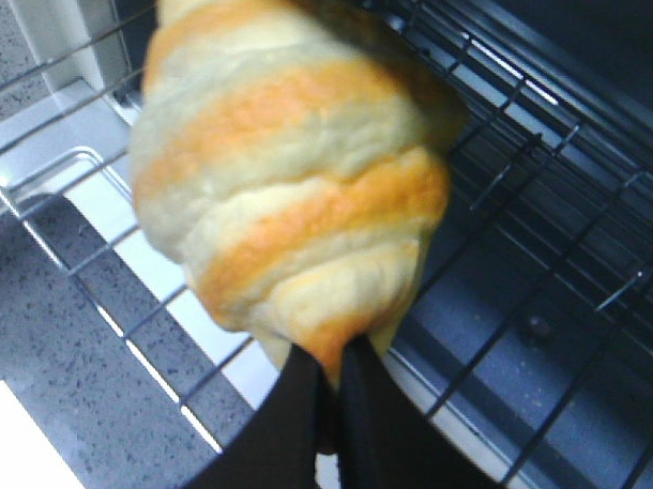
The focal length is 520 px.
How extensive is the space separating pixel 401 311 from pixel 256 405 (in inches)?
2.95

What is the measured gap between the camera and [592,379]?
19.9cm

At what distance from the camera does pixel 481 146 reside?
0.806 feet

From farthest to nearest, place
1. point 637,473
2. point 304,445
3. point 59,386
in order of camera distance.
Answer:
point 59,386 → point 637,473 → point 304,445

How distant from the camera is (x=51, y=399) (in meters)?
0.202

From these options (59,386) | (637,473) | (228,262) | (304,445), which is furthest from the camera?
(59,386)

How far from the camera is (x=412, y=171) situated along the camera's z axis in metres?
0.112

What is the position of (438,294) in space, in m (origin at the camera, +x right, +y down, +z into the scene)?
(0.044, 0.020, 0.207)

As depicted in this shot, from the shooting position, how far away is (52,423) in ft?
0.651

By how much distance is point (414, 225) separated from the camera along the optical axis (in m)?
0.114

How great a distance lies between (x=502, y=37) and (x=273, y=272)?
0.656ft

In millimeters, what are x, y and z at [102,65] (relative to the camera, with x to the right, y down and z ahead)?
(-86, -68, 202)

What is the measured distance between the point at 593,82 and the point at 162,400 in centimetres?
22.9

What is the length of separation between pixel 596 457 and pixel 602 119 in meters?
0.143

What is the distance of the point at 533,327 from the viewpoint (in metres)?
0.206

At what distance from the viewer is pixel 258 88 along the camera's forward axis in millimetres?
102

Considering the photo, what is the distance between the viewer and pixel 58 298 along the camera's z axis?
0.726 feet

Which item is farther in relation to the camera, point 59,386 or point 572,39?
point 572,39

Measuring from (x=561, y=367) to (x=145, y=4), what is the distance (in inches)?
8.16

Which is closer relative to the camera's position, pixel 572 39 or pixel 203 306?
pixel 203 306

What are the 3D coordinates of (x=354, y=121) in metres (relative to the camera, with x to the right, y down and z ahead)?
(0.006, -0.025, 0.104)

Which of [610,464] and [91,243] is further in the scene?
[91,243]

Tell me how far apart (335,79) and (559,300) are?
0.509 feet
